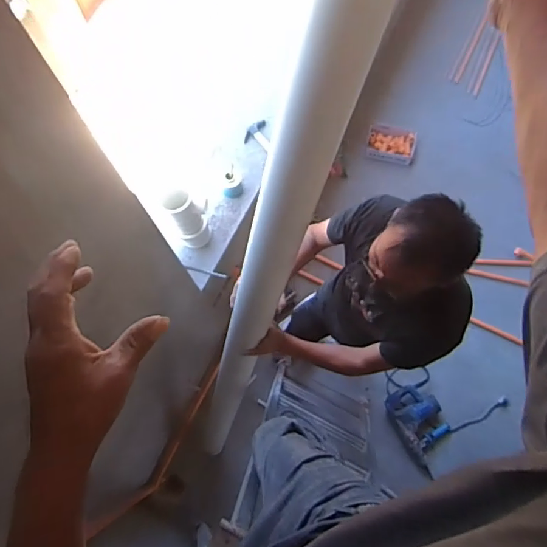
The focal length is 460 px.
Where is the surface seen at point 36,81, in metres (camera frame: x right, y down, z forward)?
(-0.309, -0.250, 0.606)

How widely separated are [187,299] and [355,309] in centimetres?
65.8

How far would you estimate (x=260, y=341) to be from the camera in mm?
1300

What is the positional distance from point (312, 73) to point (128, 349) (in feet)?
1.460

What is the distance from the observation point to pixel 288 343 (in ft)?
4.403

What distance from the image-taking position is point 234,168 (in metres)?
1.766

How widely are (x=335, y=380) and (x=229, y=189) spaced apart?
1.220 metres

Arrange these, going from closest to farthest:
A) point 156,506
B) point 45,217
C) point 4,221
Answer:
point 4,221 → point 45,217 → point 156,506

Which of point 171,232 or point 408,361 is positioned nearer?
point 408,361

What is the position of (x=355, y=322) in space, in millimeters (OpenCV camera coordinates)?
(263, 156, 1481)

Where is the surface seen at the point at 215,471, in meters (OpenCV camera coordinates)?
(-0.293, 1.002, 2.343)

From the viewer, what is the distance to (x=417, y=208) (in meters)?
0.889

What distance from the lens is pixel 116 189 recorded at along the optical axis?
2.813 ft

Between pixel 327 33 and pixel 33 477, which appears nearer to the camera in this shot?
pixel 33 477

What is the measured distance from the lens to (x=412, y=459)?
7.711 feet

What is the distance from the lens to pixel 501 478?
10.08 inches

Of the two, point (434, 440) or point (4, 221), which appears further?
point (434, 440)

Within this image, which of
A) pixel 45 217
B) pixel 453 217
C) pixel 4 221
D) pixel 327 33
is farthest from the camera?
pixel 453 217

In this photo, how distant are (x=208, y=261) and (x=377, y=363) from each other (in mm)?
785

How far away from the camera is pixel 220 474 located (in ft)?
7.668

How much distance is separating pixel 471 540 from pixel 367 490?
1.475ft

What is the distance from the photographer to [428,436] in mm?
2357

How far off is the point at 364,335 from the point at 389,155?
1.659 m
